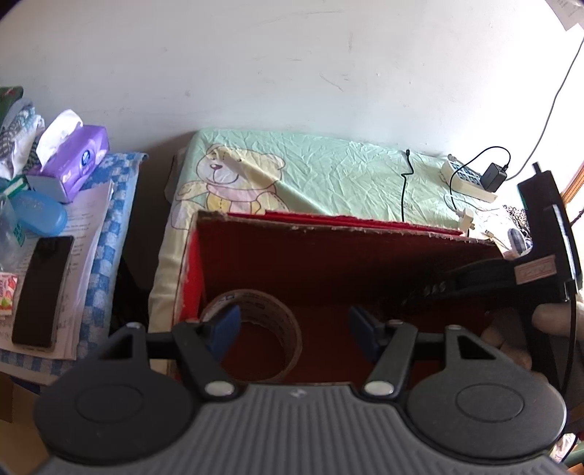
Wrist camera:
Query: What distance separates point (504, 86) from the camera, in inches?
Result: 19.1 in
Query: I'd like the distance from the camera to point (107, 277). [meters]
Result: 0.265 m
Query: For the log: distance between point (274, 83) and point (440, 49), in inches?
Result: 14.6 in
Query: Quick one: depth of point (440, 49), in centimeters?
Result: 41.9 cm
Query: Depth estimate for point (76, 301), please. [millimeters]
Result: 224 mm
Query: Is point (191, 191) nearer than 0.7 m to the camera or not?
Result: Yes
